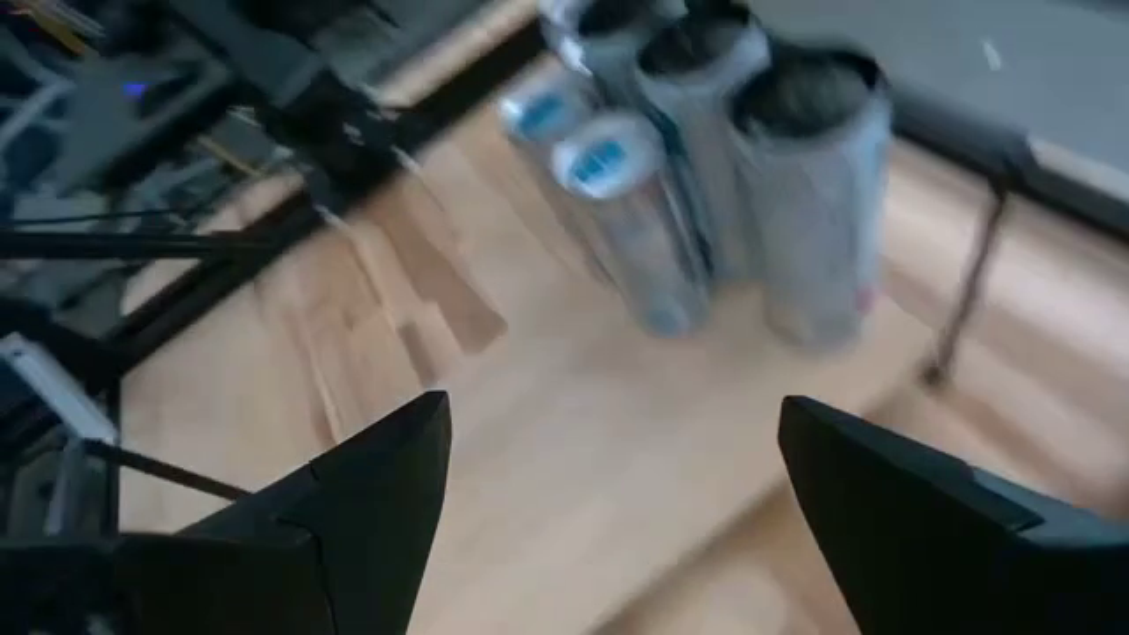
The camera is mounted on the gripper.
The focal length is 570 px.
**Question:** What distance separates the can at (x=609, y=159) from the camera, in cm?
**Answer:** 26.3cm.

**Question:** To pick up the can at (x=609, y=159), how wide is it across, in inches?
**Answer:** 1.8in.

